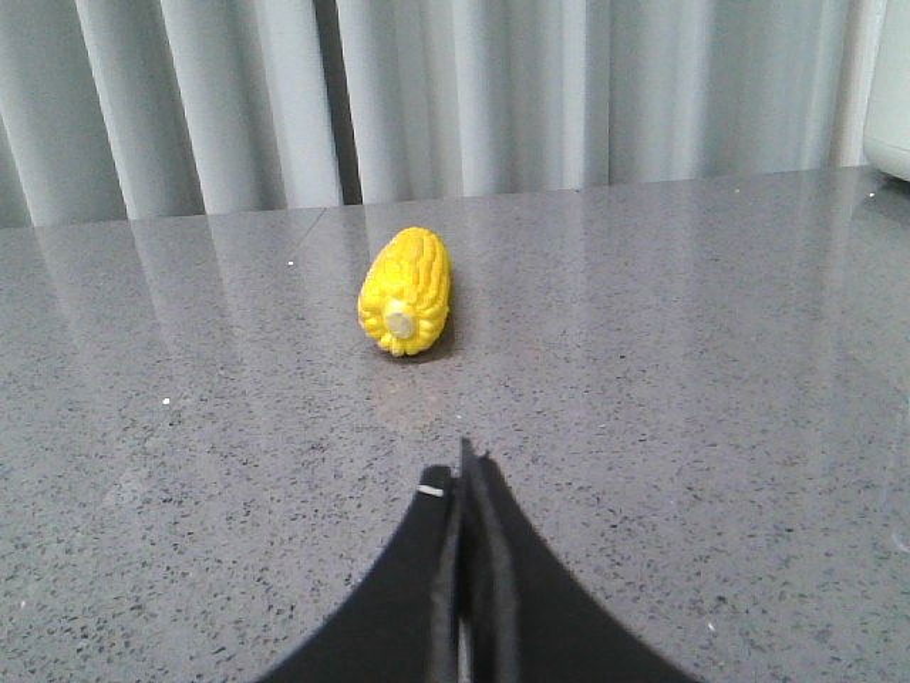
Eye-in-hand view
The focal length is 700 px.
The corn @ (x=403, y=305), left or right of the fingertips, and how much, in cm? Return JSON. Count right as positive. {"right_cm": -3}
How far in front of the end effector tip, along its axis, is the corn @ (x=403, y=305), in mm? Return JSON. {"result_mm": 258}
